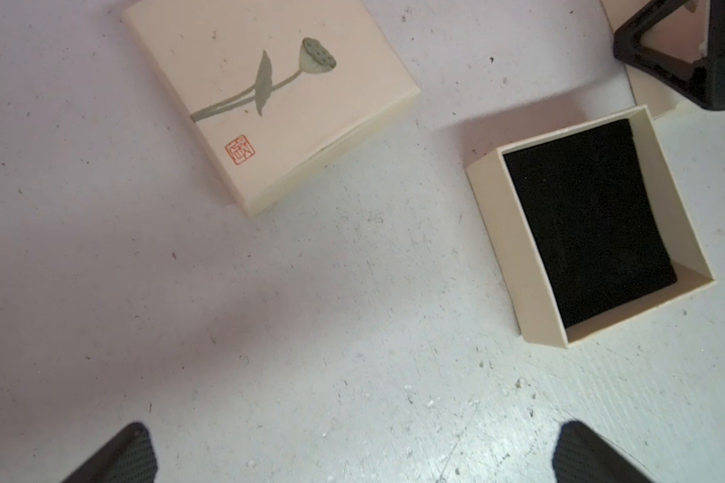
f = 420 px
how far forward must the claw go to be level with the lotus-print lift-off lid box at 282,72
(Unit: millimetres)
Looks like 110 mm.

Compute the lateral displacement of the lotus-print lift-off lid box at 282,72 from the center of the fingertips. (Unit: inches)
Looks like 1.1 in to the left.

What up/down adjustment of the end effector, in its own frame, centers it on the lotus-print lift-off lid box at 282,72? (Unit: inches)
Shift 2.4 in up.

